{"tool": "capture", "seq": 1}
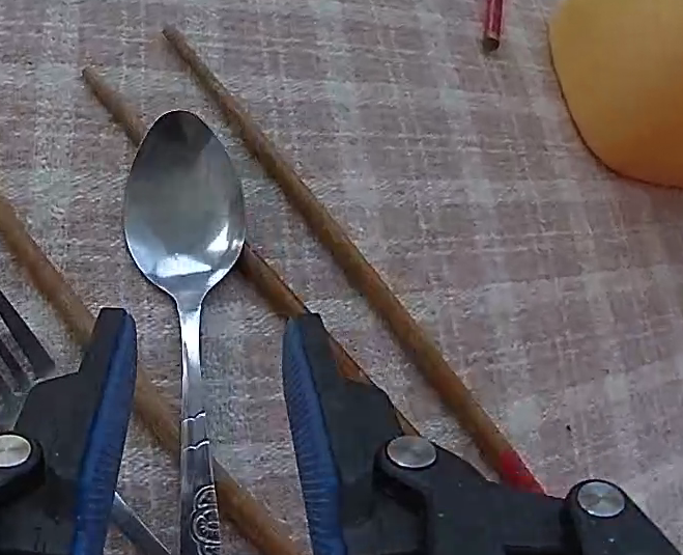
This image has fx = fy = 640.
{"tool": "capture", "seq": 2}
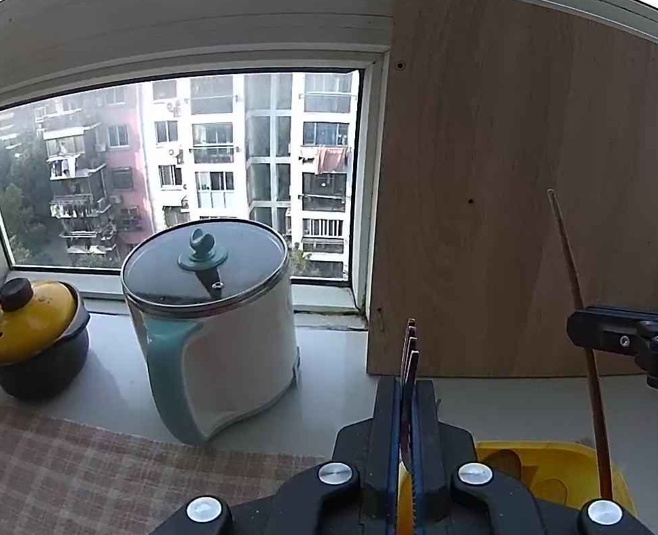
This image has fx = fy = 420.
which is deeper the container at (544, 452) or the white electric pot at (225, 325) white electric pot
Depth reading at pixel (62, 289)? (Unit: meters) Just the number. 0.453
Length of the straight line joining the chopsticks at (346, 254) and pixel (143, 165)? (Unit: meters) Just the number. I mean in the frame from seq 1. 0.066
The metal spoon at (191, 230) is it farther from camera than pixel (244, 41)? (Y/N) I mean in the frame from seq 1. N
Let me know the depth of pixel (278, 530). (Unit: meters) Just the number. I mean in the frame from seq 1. 0.160
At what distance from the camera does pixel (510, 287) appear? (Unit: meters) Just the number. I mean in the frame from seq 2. 0.408
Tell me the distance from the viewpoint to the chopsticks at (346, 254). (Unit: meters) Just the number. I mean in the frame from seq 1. 0.193
